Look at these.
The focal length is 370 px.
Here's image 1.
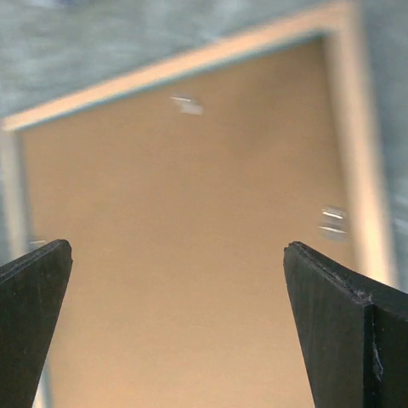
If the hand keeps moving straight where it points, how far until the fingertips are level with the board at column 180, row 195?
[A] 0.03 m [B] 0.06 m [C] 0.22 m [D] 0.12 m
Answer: [D] 0.12 m
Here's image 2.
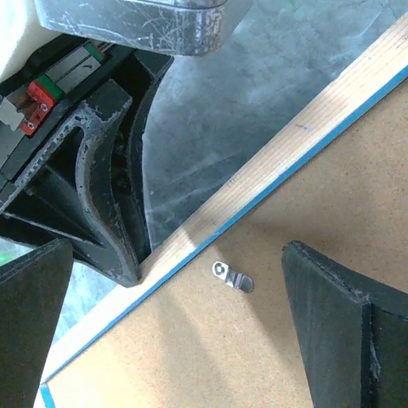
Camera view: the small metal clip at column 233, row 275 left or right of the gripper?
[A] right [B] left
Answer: [A] right
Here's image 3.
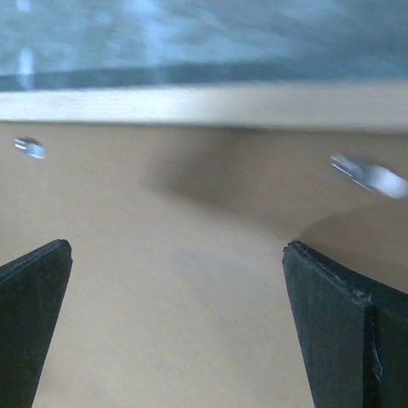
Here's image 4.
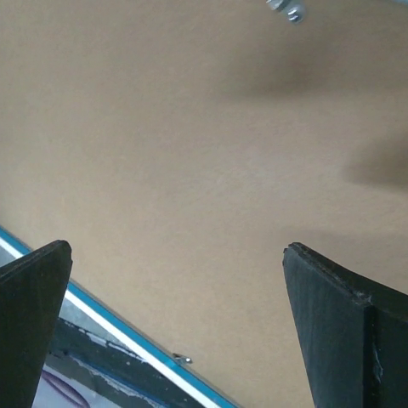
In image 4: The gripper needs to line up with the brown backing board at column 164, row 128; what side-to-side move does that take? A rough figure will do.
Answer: left: 0.01 m
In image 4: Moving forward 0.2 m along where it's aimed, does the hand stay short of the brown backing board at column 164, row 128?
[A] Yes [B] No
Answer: [B] No
